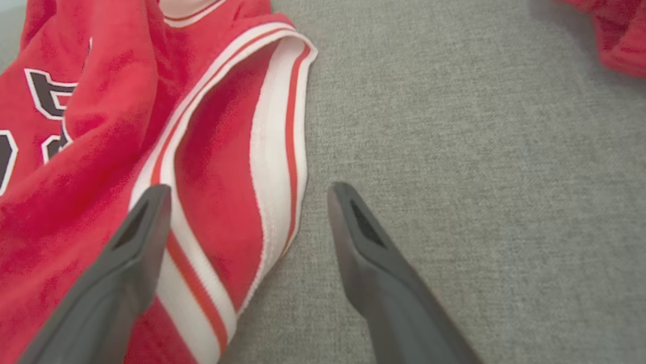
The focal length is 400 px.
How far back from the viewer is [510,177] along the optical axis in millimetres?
135

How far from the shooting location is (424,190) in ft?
0.44

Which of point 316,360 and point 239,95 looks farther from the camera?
point 239,95

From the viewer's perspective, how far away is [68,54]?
169 mm

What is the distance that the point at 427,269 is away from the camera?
4.87 inches

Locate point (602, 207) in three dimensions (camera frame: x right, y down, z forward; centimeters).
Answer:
(8.1, 0.7, 12.8)

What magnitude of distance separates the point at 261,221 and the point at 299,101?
2.15 inches

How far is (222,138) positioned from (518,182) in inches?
3.92

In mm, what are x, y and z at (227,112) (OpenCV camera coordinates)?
(-37, -27, 150)

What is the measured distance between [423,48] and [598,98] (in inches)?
2.44

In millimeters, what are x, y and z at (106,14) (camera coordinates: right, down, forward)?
(-85, -66, 140)

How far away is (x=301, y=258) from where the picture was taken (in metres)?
0.13

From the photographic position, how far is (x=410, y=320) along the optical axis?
72mm

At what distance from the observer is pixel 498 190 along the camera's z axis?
0.13 metres

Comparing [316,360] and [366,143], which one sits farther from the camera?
[366,143]

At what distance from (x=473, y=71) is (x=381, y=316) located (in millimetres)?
114

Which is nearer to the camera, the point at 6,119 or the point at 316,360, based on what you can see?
the point at 316,360

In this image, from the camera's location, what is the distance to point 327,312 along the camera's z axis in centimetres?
12.1

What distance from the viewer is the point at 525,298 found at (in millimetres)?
119

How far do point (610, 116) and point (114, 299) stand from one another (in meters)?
0.16

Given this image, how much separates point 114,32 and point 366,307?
0.13 metres
